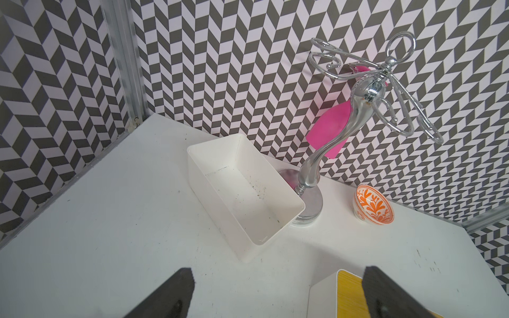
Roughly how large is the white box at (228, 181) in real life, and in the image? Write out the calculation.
Real size ≈ 24.2 cm
Edge pixels: (196, 144), (275, 235)
Size in pixels = √((275 − 196)² + (235 − 144)²) = 121 px
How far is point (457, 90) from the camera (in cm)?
38.6
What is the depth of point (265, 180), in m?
0.404
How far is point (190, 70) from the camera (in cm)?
41.9
